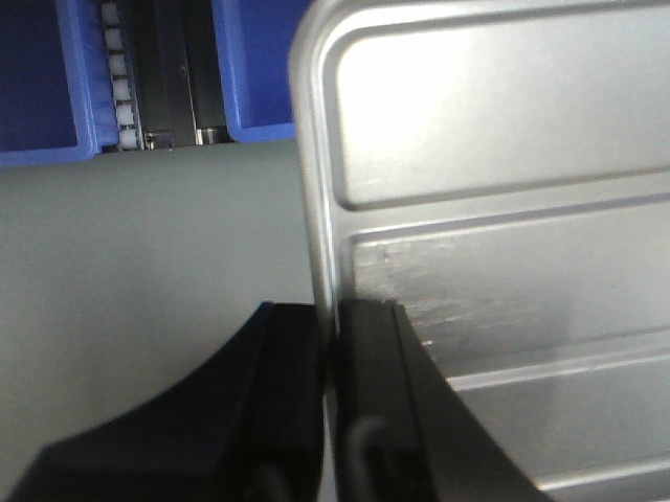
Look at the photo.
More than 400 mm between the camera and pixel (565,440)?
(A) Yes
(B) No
B
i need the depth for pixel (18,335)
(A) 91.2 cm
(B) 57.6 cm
A
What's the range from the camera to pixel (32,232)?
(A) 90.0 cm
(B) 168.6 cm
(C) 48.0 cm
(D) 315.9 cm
A
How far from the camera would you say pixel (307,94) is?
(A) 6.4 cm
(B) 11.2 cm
B
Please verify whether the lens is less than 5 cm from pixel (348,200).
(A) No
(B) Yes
A
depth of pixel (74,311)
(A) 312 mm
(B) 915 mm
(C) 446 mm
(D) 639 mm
B
